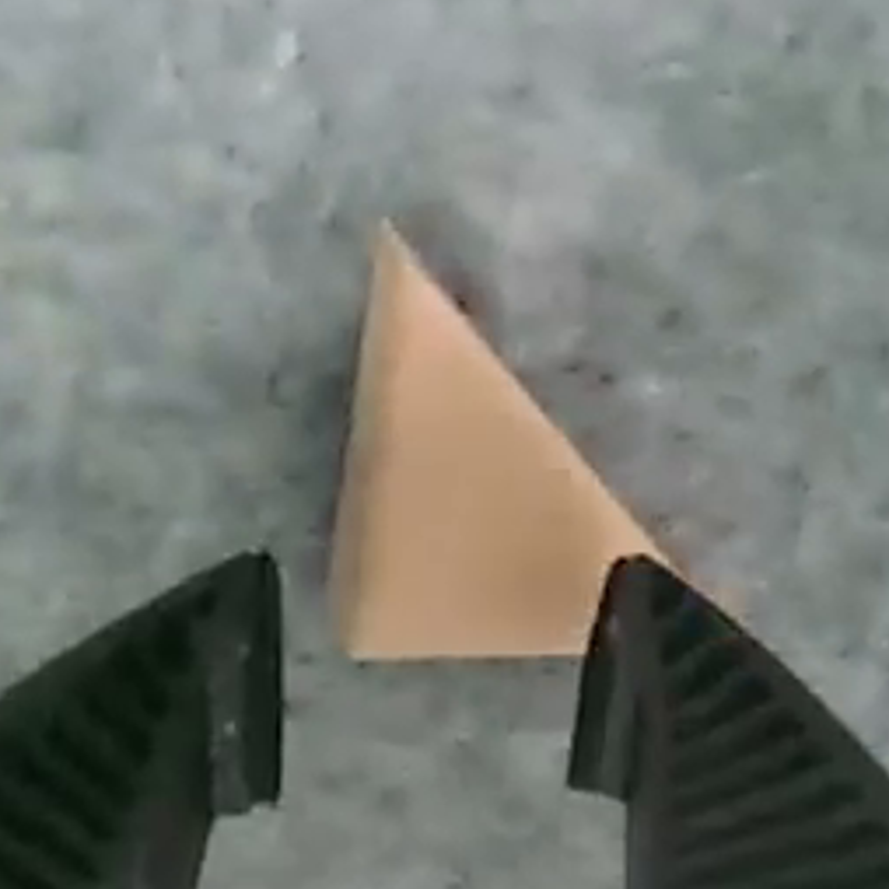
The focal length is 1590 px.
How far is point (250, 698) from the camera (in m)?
0.119
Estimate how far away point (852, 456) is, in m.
0.142
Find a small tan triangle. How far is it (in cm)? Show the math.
Pixel: (435, 512)
Endpoints: (333, 562), (530, 400)
Span in the image = √((530 - 333)² + (562 - 400)²) = 255 px
True span ≈ 2.1 cm
Distance = focal length · true span / span in the image = 1590 · 2.1 / 255 = 13.1 cm
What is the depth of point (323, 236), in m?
0.125
